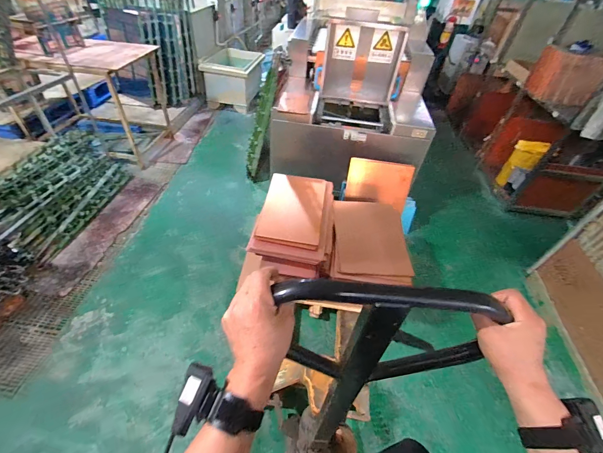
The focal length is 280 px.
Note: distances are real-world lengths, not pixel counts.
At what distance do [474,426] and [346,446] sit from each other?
72.6 cm

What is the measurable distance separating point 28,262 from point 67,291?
0.28 m

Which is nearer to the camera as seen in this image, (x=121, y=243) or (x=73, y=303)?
(x=73, y=303)

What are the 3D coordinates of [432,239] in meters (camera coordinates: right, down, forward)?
(0.992, 0.097, 2.175)

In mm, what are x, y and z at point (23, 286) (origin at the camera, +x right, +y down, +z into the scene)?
(-1495, 321, 1497)

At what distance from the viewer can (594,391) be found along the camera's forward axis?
1.61 m

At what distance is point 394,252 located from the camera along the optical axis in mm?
1594

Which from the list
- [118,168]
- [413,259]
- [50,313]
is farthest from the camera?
[118,168]

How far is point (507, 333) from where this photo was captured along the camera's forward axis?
377 mm

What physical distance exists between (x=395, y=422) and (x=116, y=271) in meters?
1.79

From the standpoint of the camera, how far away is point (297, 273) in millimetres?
1416

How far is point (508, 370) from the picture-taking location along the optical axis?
1.214ft

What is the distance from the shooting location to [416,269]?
2.13 meters

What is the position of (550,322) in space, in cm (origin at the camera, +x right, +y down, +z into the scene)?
(161.4, 61.9, 186.4)

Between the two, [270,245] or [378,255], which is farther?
[378,255]

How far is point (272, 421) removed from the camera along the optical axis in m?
1.24

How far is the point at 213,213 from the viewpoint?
2249 mm

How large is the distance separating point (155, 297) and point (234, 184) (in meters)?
1.18

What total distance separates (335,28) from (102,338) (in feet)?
7.50

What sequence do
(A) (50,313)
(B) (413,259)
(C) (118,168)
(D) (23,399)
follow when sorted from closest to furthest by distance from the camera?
(D) (23,399) → (A) (50,313) → (B) (413,259) → (C) (118,168)

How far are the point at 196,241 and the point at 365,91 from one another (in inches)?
64.68

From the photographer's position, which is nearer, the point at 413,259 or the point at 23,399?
the point at 23,399

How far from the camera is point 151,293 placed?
169.0 centimetres
